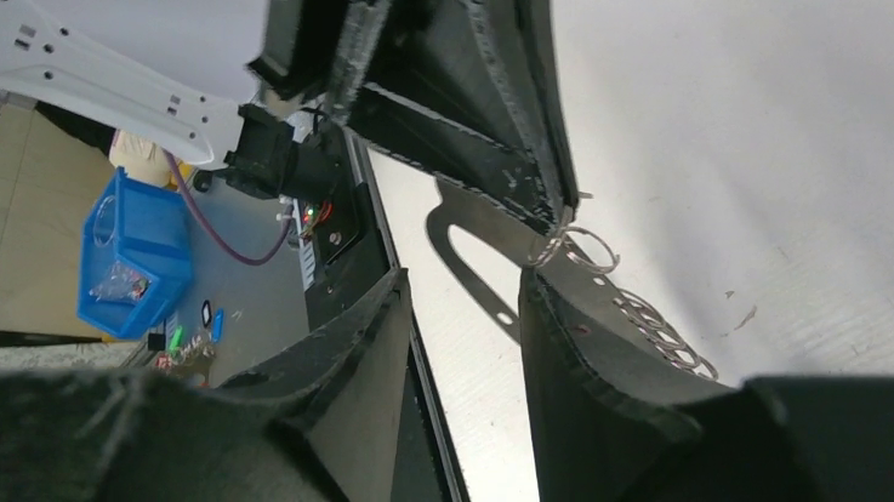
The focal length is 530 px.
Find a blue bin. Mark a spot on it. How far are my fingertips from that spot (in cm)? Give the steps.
Where the fingertips would meet: at (464, 278), depth ≈ 14.9 cm
Blue bin: at (136, 246), depth ≈ 78.7 cm
Ahead = object depth − fingertip depth = 78.7 − 14.9 = 63.8 cm
Right of the fingertips ≈ -50.3 cm
Down from the fingertips ≈ 2.9 cm
Straight-line distance = √(ahead² + right² + down²) = √(63.8² + (-50.3)² + 2.9²) = 81.3 cm
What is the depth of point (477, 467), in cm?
38.3
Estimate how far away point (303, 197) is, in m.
0.59
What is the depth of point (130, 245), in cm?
77.8
